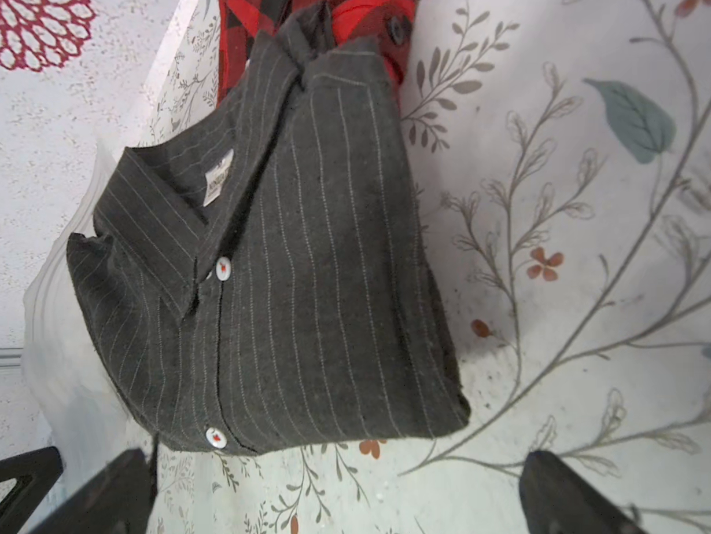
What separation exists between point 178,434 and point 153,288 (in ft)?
0.266

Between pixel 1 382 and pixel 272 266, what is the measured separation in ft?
3.305

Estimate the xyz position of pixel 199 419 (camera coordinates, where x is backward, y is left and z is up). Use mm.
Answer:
(-196, 80, -72)

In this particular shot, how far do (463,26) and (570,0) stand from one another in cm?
4.4

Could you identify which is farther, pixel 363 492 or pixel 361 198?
pixel 363 492

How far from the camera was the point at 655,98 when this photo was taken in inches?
4.92

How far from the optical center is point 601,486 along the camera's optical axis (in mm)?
129

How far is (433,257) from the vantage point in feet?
0.575

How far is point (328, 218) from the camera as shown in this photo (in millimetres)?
151

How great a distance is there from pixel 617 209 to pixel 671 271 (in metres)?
0.023

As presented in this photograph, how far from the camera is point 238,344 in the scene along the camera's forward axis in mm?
176

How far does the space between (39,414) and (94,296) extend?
815 mm

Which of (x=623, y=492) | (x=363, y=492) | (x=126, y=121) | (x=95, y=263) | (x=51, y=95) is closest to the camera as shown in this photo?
(x=623, y=492)

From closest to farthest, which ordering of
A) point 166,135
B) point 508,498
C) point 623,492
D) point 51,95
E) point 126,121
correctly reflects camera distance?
point 623,492 → point 508,498 → point 166,135 → point 51,95 → point 126,121

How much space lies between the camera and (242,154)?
19.8 centimetres

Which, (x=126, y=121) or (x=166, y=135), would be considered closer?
(x=166, y=135)

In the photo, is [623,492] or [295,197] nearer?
[623,492]

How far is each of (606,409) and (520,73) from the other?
0.382 feet

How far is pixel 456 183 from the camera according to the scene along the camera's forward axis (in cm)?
16.9

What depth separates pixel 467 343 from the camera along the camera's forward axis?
0.534 ft

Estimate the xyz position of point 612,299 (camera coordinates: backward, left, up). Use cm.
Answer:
(-13.0, -8.3, -1.0)

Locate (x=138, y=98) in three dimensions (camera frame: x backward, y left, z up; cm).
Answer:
(-51.5, 30.0, 21.8)

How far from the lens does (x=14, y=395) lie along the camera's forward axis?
81.8 centimetres
